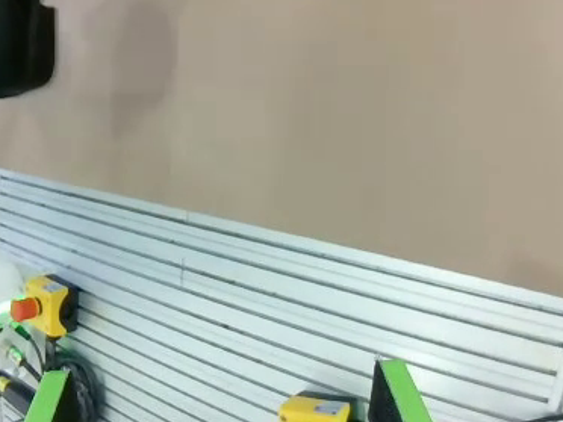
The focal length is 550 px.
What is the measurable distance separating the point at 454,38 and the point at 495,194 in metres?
0.116

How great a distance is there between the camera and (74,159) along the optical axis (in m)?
0.602

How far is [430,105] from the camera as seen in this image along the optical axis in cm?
39.5

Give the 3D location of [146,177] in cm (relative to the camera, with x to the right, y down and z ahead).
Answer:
(-13.7, -3.4, 54.6)

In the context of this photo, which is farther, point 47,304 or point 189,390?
point 47,304

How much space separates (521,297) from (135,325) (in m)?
0.535

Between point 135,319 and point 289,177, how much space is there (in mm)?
427

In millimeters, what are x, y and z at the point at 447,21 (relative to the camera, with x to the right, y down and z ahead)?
(125, -139, 380)

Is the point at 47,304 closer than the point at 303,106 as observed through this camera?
No

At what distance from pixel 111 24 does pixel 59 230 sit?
1.387ft

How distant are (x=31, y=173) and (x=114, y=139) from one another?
0.544ft

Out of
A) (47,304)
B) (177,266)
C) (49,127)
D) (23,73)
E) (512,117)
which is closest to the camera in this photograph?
(512,117)

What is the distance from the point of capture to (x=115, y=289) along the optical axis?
31.20 inches

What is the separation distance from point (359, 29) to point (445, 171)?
0.129m

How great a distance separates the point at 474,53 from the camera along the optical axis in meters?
0.373

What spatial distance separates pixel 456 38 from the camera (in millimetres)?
378

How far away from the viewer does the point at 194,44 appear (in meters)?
0.499

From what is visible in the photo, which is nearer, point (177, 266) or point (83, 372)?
point (177, 266)

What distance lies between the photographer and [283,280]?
2.089ft

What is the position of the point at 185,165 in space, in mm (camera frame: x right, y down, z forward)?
(-91, -44, 518)

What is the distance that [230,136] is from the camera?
0.489 metres

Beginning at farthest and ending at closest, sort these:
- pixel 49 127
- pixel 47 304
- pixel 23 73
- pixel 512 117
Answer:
pixel 47 304
pixel 49 127
pixel 23 73
pixel 512 117

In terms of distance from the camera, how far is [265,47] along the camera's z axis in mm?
460
